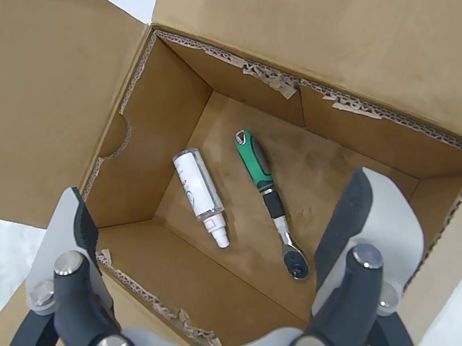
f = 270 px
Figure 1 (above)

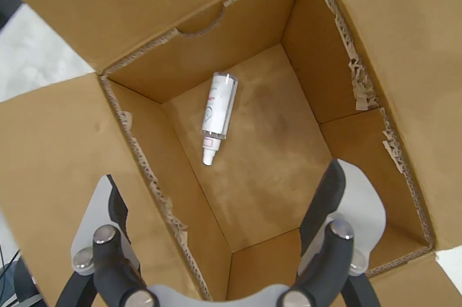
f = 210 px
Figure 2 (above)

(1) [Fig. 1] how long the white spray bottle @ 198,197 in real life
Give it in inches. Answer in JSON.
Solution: {"estimate_in": 5.7}
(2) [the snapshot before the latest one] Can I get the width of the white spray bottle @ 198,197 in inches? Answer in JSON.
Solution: {"estimate_in": 1.6}
